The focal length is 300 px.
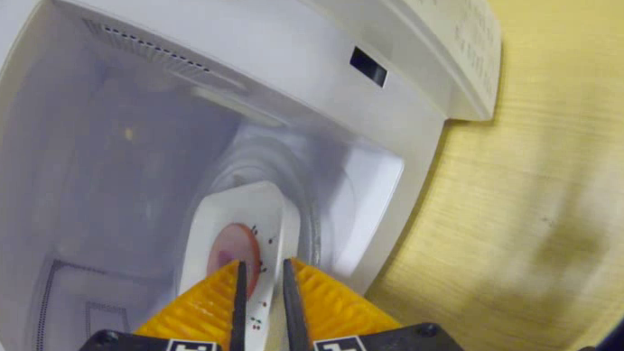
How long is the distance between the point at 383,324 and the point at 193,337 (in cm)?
6.3

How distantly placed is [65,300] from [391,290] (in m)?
0.339

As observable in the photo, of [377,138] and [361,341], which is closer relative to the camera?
[361,341]

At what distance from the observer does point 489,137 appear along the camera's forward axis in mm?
158

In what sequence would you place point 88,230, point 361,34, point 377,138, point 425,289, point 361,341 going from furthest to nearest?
point 88,230 → point 425,289 → point 377,138 → point 361,34 → point 361,341

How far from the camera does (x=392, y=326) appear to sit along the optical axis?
8.5 cm

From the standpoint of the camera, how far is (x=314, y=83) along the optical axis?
0.348ft

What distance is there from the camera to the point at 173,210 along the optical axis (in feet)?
1.156

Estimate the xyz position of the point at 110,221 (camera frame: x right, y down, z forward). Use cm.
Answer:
(-25.0, 7.5, 29.8)

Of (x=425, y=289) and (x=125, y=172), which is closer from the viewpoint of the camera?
(x=425, y=289)

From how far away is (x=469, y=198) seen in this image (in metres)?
0.160

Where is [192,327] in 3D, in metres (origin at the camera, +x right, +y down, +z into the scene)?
(-0.035, 0.058, 0.077)

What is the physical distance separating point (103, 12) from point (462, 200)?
202 millimetres

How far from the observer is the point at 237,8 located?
0.256ft

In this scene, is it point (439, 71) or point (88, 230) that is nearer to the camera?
point (439, 71)

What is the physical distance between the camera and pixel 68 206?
0.253 metres

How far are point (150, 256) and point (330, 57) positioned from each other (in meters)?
0.379

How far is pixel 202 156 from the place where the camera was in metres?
0.348

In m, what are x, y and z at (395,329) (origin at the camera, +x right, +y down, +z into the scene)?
(0.029, 0.055, 0.076)

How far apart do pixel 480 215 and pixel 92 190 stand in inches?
15.02

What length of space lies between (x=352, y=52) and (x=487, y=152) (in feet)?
0.370

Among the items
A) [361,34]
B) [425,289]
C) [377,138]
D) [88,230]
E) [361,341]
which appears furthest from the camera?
[88,230]

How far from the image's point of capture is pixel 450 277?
0.495 feet
